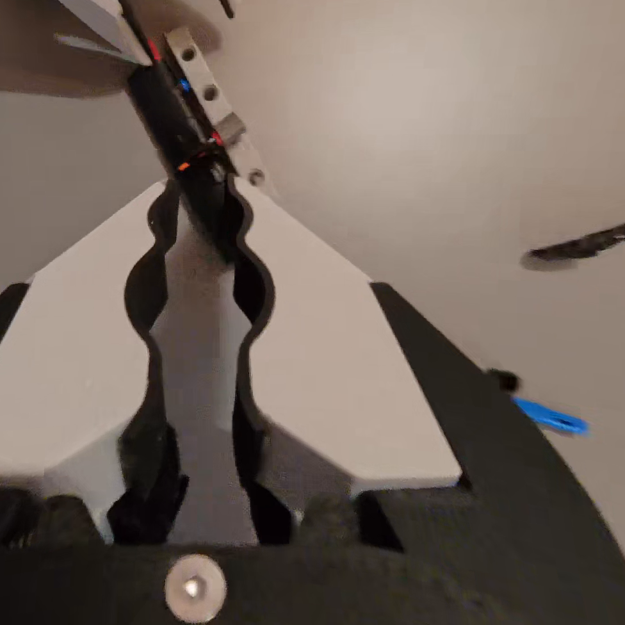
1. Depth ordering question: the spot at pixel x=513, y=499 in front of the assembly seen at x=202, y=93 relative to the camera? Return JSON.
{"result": true}
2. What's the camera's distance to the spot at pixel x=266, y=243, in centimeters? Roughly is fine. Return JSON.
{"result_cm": 10}
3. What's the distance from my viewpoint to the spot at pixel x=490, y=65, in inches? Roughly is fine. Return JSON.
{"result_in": 7}
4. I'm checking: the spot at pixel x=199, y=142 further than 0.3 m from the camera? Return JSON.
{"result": false}
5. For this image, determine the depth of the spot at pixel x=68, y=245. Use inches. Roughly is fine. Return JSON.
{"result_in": 6}
